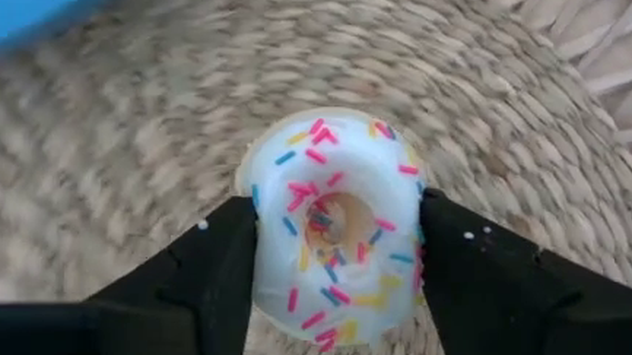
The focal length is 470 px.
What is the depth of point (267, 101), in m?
0.16
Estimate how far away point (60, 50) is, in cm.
16.6
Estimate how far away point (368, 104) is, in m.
0.15
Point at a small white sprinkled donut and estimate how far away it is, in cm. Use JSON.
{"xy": [332, 173], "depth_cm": 9.5}
